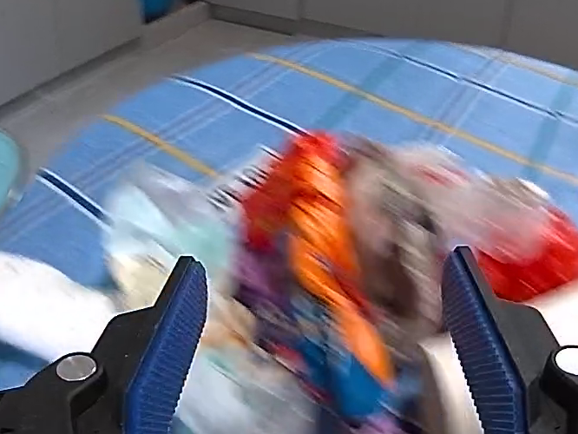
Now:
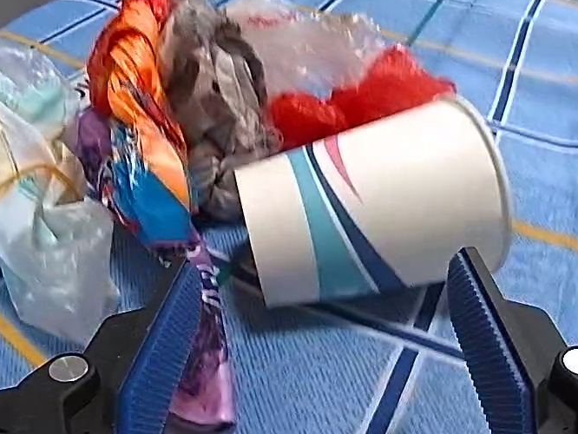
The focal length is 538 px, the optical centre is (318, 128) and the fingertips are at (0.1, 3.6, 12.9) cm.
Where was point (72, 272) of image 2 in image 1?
out of view
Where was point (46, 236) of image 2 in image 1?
[245, 415]
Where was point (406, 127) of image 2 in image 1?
[569, 297]
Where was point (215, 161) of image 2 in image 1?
[394, 326]
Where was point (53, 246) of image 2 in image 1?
[253, 425]
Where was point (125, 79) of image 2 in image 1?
[318, 252]
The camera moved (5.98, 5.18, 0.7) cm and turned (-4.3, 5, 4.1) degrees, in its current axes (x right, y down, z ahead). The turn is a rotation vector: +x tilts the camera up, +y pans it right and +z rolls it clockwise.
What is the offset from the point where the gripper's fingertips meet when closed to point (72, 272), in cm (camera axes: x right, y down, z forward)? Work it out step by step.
Match in image 1: out of view, so can't triangulate
Estimated depth: about 15.4 cm
Right of the camera: about -7.8 cm
Down from the camera: about 4.6 cm
Offset = (right, down, depth) - fingertips = (-7.8, 4.6, 15.4) - (0.1, 3.6, 12.9) = (-7.9, 1.0, 2.5) cm
Would closing now pinch that exact spot? no
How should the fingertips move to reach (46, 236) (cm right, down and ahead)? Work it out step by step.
Match in image 1: (245, 415)
Lens distortion: too large to triangulate
Estimated depth: about 15.5 cm
Right of the camera: about -8.8 cm
Down from the camera: about 3.5 cm
Offset = (right, down, depth) - fingertips = (-8.8, 3.5, 15.5) - (0.1, 3.6, 12.9) = (-8.9, -0.1, 2.6) cm
Would closing now pinch that exact spot? no
